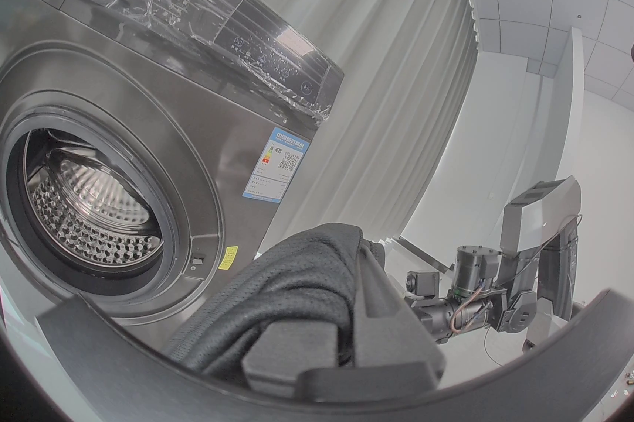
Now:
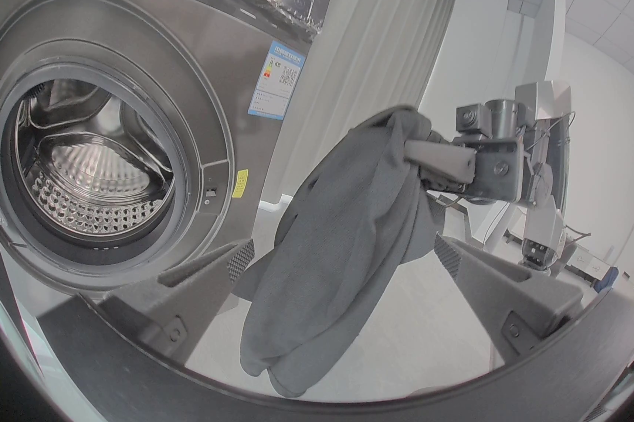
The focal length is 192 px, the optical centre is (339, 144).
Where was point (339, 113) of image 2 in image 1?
[351, 177]
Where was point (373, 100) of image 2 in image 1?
[388, 165]
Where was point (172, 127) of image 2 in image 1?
[166, 199]
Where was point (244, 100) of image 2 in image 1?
[240, 183]
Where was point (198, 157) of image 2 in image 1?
[189, 227]
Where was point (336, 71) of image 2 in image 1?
[352, 136]
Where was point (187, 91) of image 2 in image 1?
[182, 169]
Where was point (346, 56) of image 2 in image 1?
[363, 122]
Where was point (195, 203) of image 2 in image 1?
[181, 266]
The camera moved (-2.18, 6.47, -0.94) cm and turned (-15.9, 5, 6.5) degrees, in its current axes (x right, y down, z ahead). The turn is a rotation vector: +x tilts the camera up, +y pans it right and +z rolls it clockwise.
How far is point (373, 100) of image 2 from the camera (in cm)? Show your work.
Same point in image 1: (388, 165)
Lens distortion: small
Without the rotation = (388, 165) rotated by (15.9, -5, -6.5) degrees = (370, 107)
Parallax in y = 107 − 100 = 7 px, too small to triangulate
Estimated depth ≈ 139.5 cm
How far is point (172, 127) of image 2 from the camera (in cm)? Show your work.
Same point in image 1: (166, 199)
Lens distortion: too large to triangulate
Estimated depth ≈ 19.1 cm
